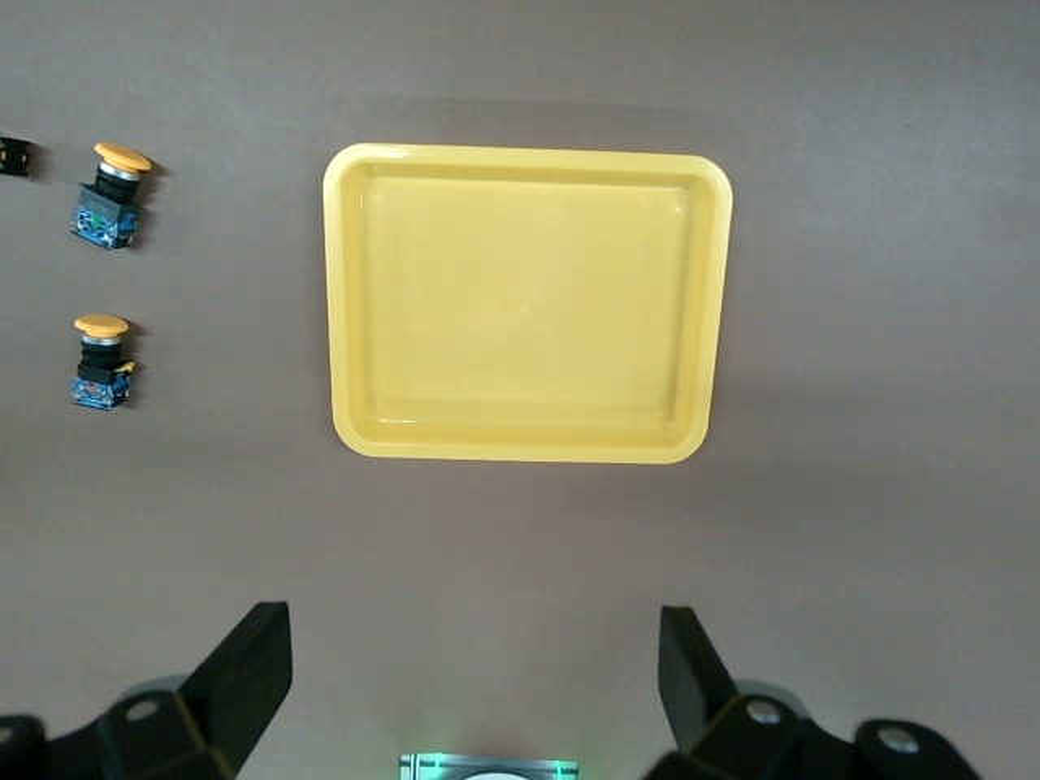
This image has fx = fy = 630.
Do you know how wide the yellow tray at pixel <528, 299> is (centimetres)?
~33.2 centimetres.

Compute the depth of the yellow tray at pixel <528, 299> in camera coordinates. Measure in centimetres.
~55.9 centimetres.

